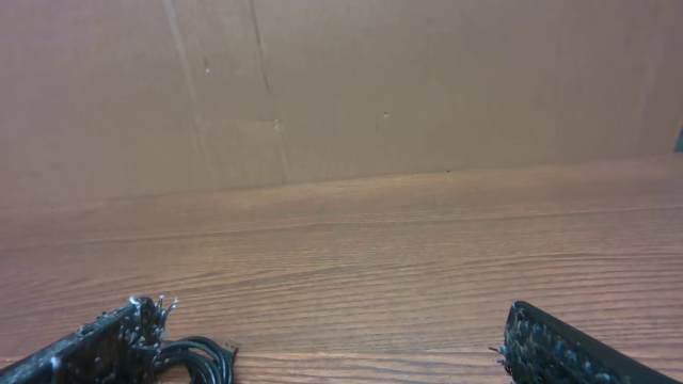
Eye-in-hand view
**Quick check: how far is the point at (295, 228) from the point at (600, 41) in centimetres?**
53.4 cm

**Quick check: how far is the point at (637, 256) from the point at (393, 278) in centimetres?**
25.7 cm

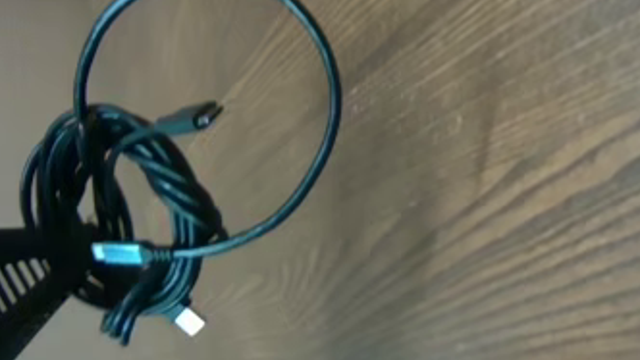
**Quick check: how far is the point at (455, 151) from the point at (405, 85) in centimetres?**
5.0 cm

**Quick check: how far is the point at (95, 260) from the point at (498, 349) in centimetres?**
19.9 cm

